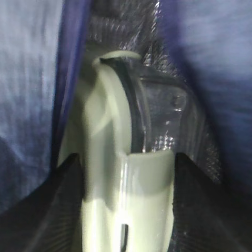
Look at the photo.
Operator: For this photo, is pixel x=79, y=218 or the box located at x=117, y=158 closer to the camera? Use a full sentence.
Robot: Of pixel x=79, y=218 and the box located at x=117, y=158, nearest the camera position is the box located at x=117, y=158.
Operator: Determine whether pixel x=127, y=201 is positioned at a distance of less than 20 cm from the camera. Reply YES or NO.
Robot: YES.
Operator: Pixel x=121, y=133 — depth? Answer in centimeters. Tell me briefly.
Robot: Pixel x=121, y=133 lies at roughly 9.2 cm from the camera.
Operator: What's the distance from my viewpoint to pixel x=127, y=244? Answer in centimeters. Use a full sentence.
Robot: Relative to the camera, pixel x=127, y=244 sits at a depth of 10.2 cm.
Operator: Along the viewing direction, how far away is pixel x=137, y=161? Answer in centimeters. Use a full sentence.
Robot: From the look of it, pixel x=137, y=161 is 9.3 cm from the camera.
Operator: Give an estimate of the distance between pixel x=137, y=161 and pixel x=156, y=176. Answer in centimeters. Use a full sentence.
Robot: A string stretched from pixel x=137, y=161 to pixel x=156, y=176 would measure 1.0 cm.
